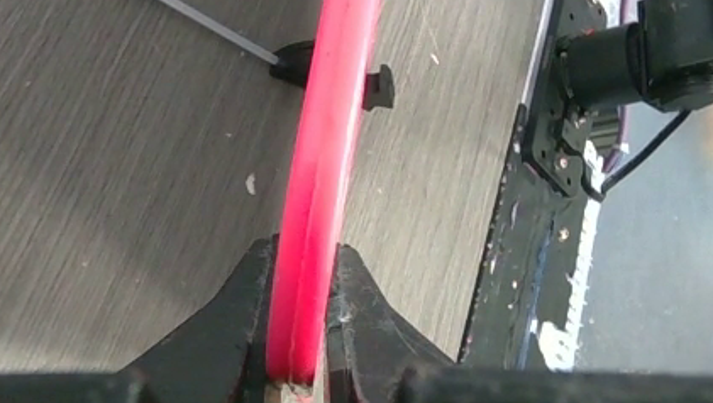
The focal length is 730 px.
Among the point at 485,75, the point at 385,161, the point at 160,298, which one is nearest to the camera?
the point at 160,298

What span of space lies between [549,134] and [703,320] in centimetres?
33.7

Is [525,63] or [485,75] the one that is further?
[525,63]

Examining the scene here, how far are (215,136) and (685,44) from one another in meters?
0.34

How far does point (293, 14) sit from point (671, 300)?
0.50 meters

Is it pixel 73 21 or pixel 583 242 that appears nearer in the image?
pixel 73 21

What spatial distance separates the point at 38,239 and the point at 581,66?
440 millimetres

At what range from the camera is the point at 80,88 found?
0.31 meters

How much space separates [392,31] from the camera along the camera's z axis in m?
0.46

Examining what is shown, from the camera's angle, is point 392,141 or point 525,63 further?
point 525,63

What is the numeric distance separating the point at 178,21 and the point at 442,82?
209 millimetres

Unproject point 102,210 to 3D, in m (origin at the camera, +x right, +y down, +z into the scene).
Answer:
(-0.110, 0.004, 0.310)

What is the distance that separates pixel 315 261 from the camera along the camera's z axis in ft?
0.34

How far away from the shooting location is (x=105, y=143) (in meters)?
0.31

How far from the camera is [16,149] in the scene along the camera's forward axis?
28.5 centimetres

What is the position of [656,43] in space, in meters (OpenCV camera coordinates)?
(0.212, -0.113, 0.529)

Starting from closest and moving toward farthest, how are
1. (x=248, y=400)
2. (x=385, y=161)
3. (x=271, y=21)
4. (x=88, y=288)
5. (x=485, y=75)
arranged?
(x=248, y=400), (x=88, y=288), (x=271, y=21), (x=385, y=161), (x=485, y=75)

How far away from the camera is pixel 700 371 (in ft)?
2.48

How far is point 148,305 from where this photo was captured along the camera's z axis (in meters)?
0.32

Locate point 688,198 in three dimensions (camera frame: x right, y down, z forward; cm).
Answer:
(34.5, -0.4, 78.5)

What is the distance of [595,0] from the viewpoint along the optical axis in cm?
66.2

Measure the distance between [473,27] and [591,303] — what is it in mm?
245

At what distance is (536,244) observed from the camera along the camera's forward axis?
1.821 feet
